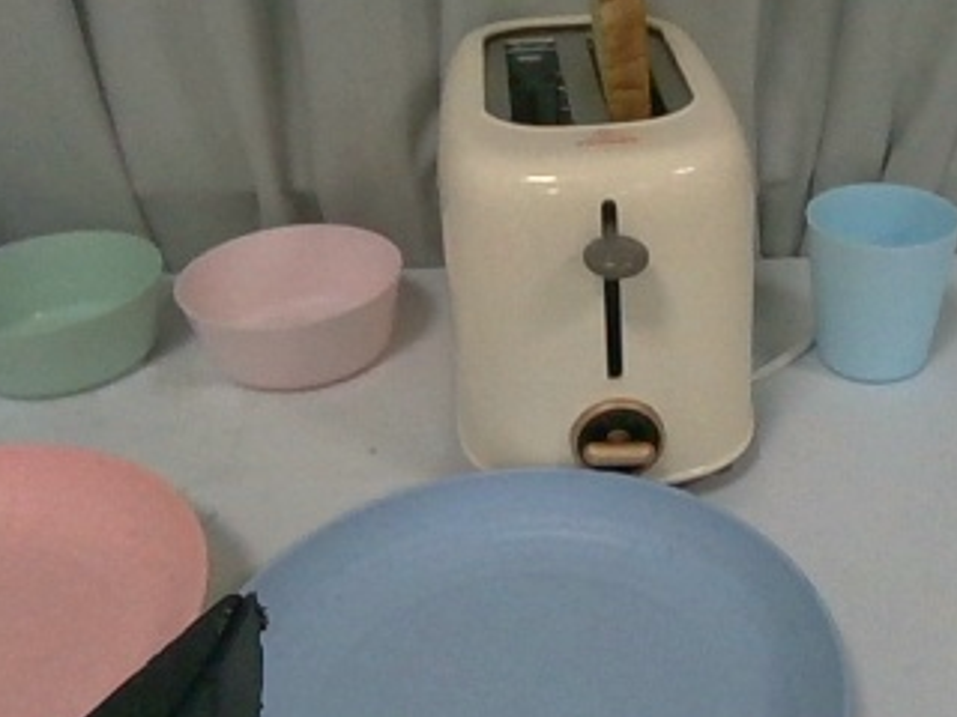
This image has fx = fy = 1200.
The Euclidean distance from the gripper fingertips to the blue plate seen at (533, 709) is 0.348 meters.
